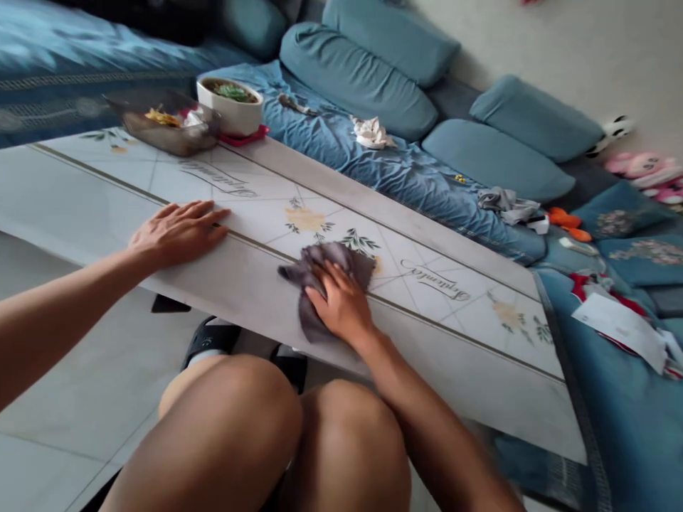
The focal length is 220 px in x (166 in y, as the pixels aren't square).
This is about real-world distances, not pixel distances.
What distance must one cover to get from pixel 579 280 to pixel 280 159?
136.9 centimetres

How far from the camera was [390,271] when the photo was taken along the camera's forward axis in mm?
506

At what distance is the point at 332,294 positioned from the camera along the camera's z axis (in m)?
0.365

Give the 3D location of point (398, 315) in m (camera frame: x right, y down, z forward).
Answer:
(0.114, 0.158, 0.450)

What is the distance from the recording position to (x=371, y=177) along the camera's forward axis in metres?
0.947

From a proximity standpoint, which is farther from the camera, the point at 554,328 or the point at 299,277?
the point at 554,328

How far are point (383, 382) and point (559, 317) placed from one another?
3.249ft

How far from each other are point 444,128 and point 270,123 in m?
0.942

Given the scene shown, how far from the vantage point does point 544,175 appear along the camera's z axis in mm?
1280

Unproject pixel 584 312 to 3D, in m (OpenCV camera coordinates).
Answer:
(0.941, 0.289, 0.900)

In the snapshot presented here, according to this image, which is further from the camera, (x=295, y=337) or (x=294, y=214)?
(x=294, y=214)

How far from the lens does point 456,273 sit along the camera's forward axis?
0.607 meters

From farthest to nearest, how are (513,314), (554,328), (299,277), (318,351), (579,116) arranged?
(579,116) > (554,328) > (513,314) > (299,277) > (318,351)

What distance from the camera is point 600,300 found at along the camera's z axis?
0.922m

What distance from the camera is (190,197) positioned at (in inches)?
16.06

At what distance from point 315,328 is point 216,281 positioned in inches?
7.24

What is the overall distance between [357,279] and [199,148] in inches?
20.14

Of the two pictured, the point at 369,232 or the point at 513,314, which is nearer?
the point at 369,232

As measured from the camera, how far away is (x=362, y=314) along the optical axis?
14.27 inches

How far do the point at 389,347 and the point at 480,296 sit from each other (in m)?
0.398

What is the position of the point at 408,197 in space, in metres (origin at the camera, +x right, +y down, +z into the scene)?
(0.288, -0.336, 0.966)

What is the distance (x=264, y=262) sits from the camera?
396mm

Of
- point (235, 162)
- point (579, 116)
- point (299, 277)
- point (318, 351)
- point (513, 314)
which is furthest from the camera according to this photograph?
point (579, 116)
